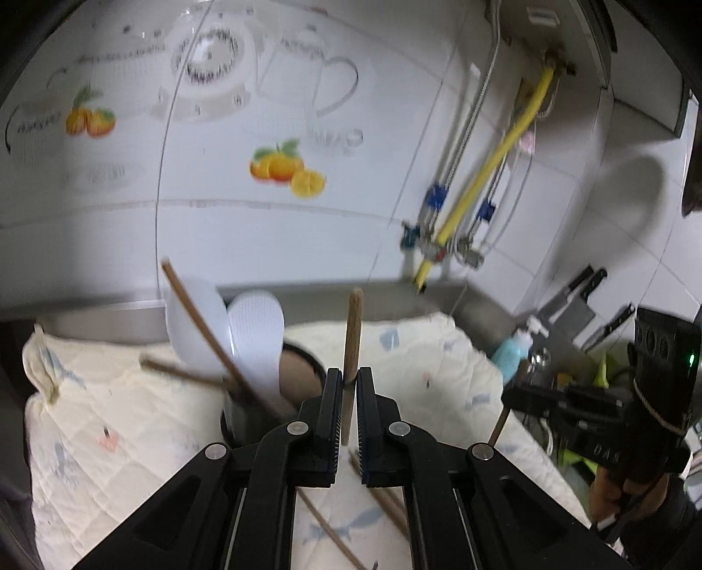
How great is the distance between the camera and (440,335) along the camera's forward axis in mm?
573

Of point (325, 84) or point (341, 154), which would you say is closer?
point (325, 84)

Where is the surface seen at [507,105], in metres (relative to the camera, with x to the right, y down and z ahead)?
(0.319, -0.409, 0.369)

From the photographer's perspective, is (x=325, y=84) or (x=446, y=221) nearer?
(x=325, y=84)

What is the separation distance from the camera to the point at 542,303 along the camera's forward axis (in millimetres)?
672

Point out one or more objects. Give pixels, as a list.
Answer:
- single chopstick (352, 333)

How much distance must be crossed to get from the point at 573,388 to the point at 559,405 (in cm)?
5.2

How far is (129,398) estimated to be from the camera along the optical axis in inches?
9.49

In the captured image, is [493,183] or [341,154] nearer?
[341,154]

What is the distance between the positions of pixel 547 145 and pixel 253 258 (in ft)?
2.132

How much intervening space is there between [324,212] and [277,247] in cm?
7.8

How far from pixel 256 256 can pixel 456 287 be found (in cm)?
46.8

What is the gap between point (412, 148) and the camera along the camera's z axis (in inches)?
13.61

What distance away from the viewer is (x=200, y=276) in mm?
298

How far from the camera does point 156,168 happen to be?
194 mm

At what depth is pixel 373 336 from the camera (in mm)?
473

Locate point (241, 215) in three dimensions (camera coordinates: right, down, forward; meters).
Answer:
(-0.128, -0.104, 0.284)

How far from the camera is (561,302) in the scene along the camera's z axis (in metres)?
0.622
